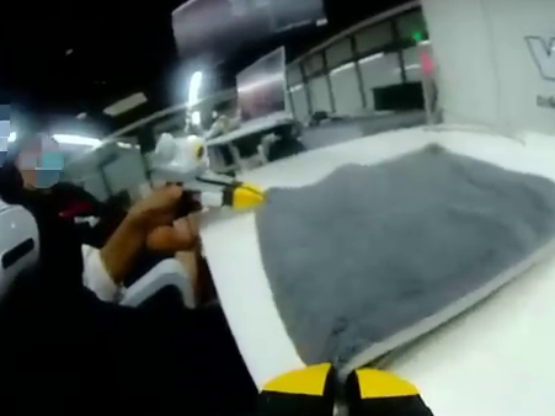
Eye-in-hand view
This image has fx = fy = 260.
At what distance from the camera does the spot at <309, 129> appear?
(A) 62.3 inches (B) 108.0 inches
B

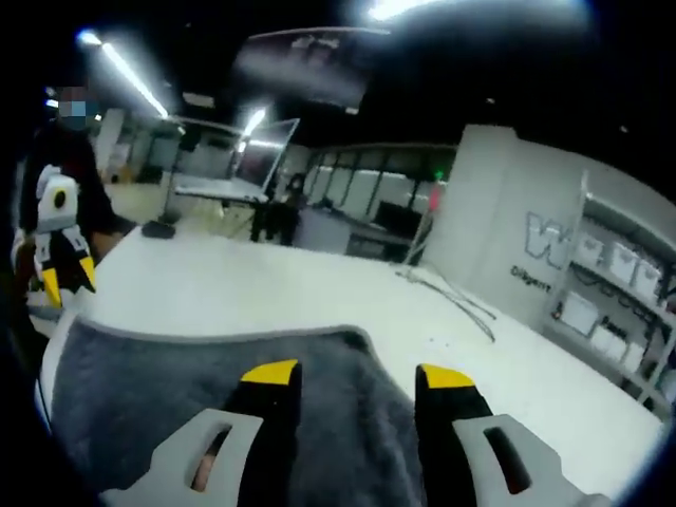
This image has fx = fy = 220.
At what distance from the camera does the spot at <472, 227> appear?
(A) 99.1 inches (B) 187.0 inches
A

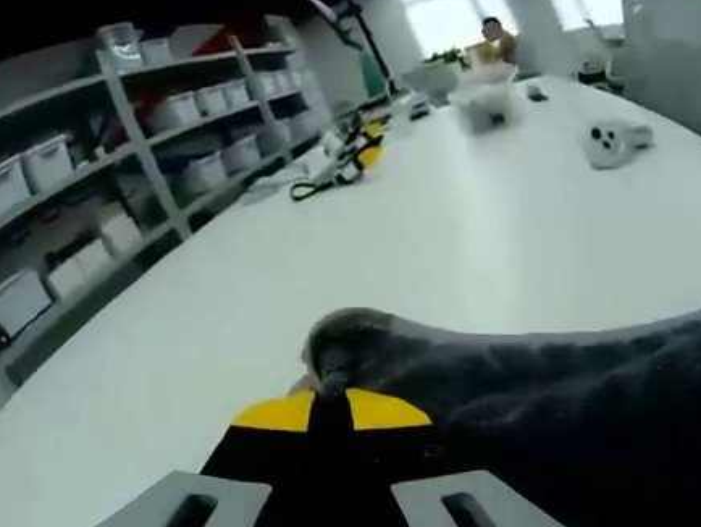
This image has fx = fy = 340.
At what distance from the camera does the spot at <262, 395> appear?
(A) 9.9 inches (B) 19.0 inches
A

